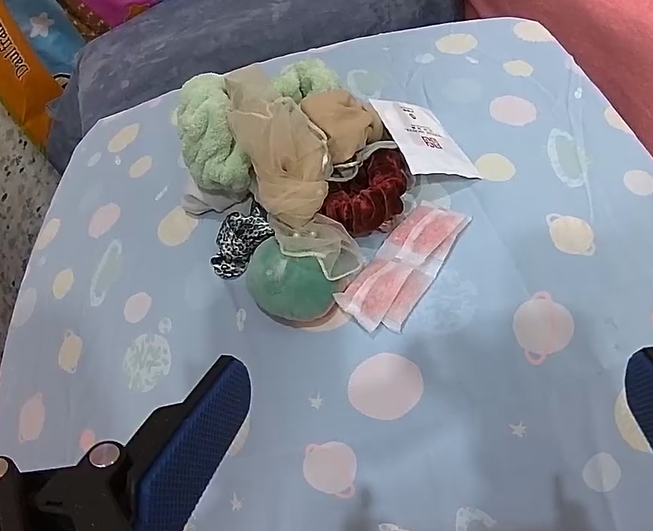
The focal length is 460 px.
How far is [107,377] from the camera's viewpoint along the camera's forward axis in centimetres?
35.4

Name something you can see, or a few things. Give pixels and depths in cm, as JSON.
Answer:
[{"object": "blue spotted tablecloth", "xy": [433, 408], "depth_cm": 27.1}, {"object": "white printed packet", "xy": [425, 139], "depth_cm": 36.4}, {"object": "green ball", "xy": [289, 284], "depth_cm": 31.7}]

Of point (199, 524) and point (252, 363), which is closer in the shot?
point (199, 524)

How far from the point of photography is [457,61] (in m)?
0.463

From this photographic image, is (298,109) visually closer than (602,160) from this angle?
Yes

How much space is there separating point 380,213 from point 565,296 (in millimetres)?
145

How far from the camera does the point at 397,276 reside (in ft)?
1.020

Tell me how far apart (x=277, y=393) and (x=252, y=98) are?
208mm

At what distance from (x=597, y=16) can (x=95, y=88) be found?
793 millimetres

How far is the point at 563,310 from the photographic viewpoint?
0.911 ft

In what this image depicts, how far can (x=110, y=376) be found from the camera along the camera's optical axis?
0.354 m

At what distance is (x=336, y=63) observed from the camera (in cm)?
51.2

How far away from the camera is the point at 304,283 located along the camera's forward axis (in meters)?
0.316

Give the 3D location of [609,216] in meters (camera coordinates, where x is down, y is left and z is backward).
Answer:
(-0.035, -0.216, -0.304)

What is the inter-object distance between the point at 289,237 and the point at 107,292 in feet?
0.706

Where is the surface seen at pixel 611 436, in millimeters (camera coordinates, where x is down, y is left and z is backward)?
(109, -164, -224)

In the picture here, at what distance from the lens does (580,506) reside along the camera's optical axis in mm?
209

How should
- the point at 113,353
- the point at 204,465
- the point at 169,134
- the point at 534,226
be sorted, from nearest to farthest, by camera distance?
the point at 204,465
the point at 534,226
the point at 113,353
the point at 169,134
